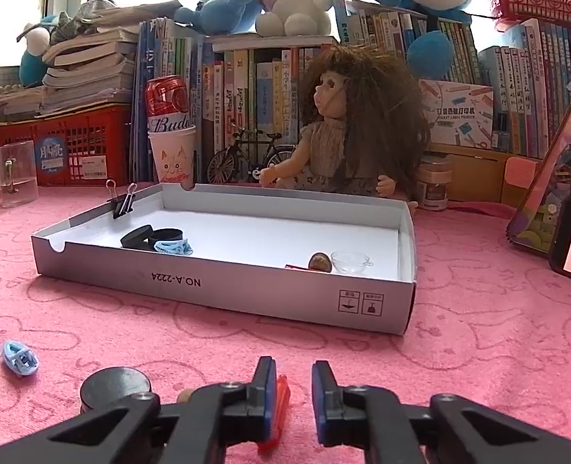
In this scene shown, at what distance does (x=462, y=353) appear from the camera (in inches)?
8.41

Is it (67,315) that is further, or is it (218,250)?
(218,250)

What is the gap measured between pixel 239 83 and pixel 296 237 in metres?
0.364

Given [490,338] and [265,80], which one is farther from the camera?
[265,80]

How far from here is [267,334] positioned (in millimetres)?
234

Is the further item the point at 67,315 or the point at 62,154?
the point at 62,154

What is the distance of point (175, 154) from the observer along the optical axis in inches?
23.79

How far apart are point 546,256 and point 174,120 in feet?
1.757

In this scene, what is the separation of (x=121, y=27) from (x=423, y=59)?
50.7 cm

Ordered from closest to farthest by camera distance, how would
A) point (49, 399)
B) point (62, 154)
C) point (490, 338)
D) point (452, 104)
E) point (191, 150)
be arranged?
point (49, 399) < point (490, 338) < point (452, 104) < point (191, 150) < point (62, 154)

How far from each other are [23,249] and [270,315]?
29.4cm

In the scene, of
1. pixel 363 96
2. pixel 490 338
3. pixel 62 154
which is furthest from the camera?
pixel 62 154

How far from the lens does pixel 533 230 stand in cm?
37.9

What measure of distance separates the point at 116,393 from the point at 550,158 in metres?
0.425

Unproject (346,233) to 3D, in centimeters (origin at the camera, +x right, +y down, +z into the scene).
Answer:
(6.3, 0.1, 41.3)

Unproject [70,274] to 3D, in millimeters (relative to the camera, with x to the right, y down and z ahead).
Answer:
(-170, 30, 287)

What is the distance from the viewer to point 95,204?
54.8 cm

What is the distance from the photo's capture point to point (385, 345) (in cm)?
22.3

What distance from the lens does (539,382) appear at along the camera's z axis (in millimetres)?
182

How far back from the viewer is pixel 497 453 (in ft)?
0.183

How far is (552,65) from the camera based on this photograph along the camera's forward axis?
50.1cm

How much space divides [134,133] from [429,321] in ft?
2.001

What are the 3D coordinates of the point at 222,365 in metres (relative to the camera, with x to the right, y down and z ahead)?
(-0.034, 0.070, 0.204)
